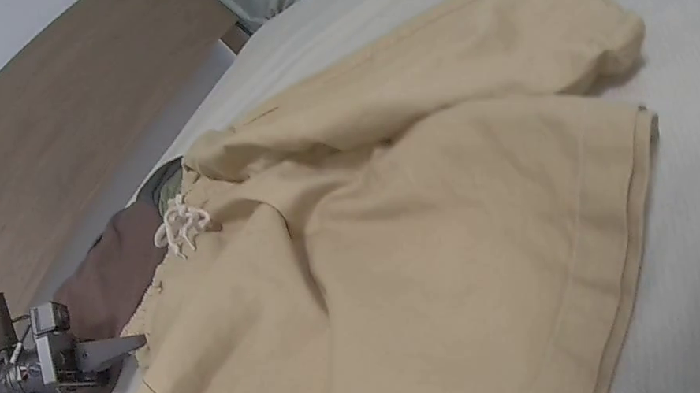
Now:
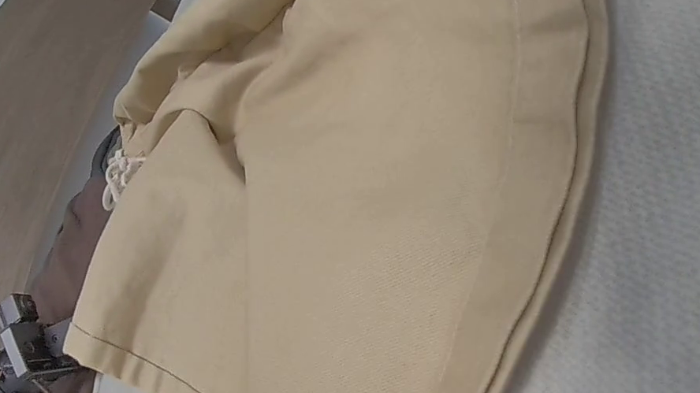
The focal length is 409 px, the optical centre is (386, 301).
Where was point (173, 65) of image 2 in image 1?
[257, 152]
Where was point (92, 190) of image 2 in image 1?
[140, 216]
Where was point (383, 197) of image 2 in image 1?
[441, 373]
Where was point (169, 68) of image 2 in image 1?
[253, 153]
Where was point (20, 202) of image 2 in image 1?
[57, 193]
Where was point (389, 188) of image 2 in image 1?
[447, 367]
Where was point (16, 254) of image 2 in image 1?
[43, 243]
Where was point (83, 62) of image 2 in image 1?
[147, 74]
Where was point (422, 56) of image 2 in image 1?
[489, 266]
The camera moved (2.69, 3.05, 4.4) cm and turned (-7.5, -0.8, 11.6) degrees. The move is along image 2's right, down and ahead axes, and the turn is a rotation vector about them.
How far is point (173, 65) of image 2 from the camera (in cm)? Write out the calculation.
In image 1: (257, 152)
Lens distortion: too large to triangulate
Depth ~ 24.1 cm
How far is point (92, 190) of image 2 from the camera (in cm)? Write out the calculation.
In image 1: (140, 216)
Lens distortion: too large to triangulate
Depth ~ 45.3 cm
